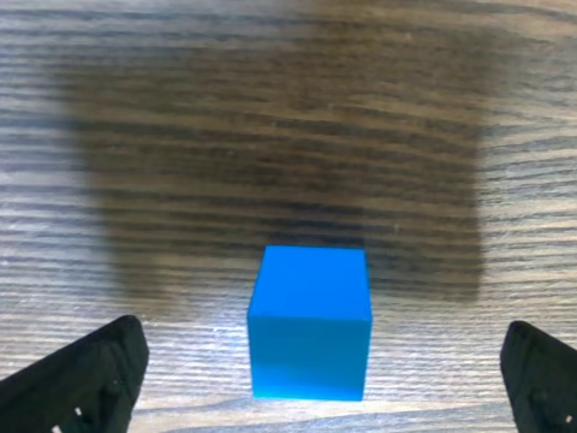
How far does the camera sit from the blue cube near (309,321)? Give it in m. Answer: Approximately 0.079 m
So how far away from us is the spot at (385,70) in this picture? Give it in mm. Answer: Approximately 80 mm
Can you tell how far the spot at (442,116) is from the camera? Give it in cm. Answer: Approximately 8.3 cm
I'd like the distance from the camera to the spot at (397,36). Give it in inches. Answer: Approximately 3.0 in
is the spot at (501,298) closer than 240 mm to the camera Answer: Yep
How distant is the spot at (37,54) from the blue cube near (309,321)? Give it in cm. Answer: Approximately 7.8 cm
